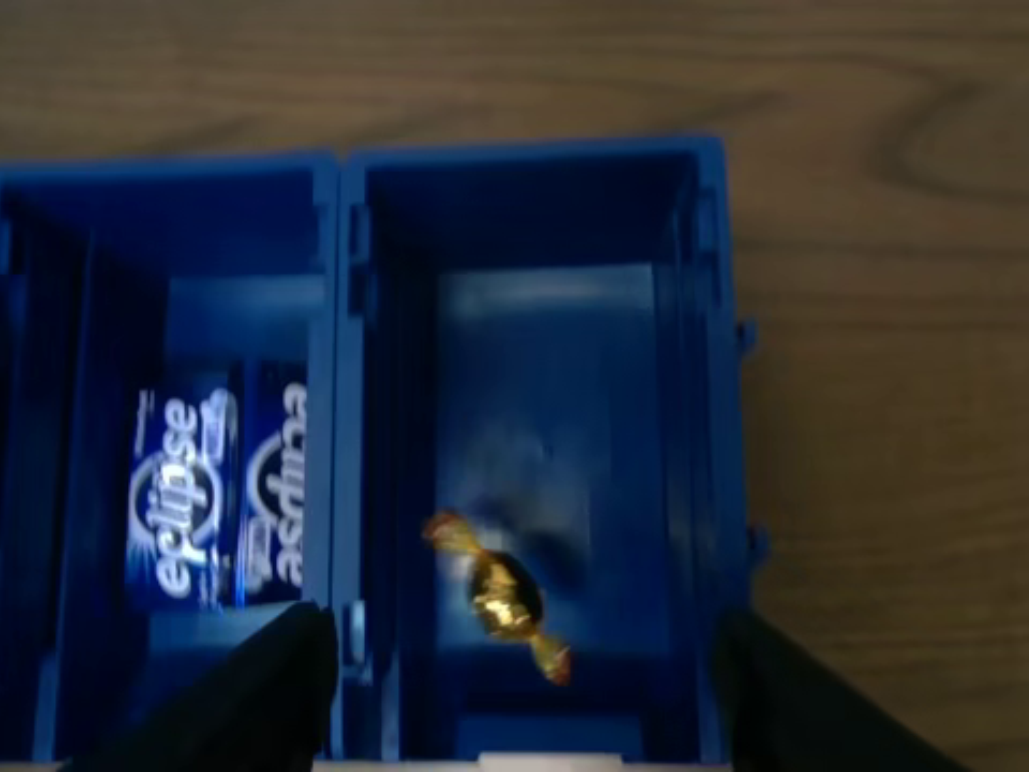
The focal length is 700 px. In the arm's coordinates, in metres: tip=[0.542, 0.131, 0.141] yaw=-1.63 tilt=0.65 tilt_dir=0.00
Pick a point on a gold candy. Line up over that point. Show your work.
Gold candy: at (502, 595)
Spot straight below the gripper: (555, 547)
Offset right in the image ≈ -0.014 m
Offset up in the image ≈ -0.011 m
Image right, in the arm's axes = (cos(yaw), sin(yaw)) = (cos(-1.63), sin(-1.63)) = (-0.059, -0.998)
Image up, in the arm's axes = (-sin(yaw), cos(yaw)) = (0.998, -0.059)
Move = offset right × image right + offset up × image up = -0.014 × (-0.059, -0.998) + (-0.011) × (0.998, -0.059) = (-0.010, 0.015) m
Goal = tip + move = (0.542, 0.131) + (-0.010, 0.015) = (0.532, 0.146) m
Distance to move = √((-0.010)² + 0.015²) = 0.018 m
Already lined up (within 0.02 m)? 0.018 < 0.02, so yes
